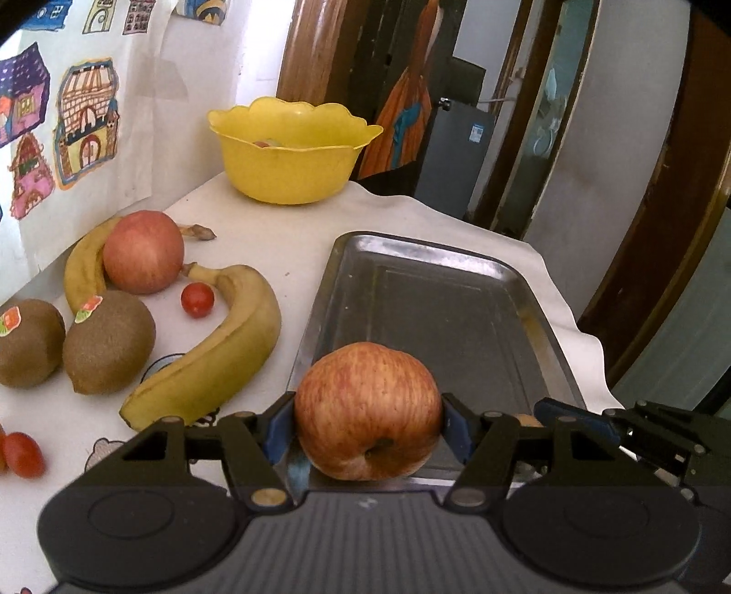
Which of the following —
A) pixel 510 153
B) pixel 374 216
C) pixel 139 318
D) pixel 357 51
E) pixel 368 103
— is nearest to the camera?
pixel 139 318

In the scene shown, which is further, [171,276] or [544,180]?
[544,180]

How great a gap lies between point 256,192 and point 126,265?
8.80 inches

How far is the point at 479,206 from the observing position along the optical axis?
234.3cm

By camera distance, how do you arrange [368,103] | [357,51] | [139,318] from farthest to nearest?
[368,103], [357,51], [139,318]

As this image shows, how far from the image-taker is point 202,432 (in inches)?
3.37

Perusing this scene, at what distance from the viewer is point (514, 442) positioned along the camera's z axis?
3.10 inches

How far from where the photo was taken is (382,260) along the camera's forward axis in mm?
345

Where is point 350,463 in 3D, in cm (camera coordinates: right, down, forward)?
(-0.7, 5.6, 11.9)

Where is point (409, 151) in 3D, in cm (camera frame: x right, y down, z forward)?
(15.1, -60.8, 115.0)

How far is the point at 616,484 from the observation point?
5.1cm

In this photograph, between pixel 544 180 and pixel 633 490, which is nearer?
pixel 633 490

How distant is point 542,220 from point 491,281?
1.302m

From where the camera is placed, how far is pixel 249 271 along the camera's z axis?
23.3 cm

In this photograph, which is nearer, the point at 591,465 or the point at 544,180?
the point at 591,465

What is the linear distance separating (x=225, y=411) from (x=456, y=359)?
168 millimetres

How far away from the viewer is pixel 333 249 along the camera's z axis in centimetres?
32.9

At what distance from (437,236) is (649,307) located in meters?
0.612

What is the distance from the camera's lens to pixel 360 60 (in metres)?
0.587

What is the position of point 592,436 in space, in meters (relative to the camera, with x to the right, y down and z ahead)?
(0.062, 0.034, 0.075)

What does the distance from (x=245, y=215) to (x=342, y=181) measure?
0.136m

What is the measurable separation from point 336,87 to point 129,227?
0.486 metres

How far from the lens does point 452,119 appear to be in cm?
158.2
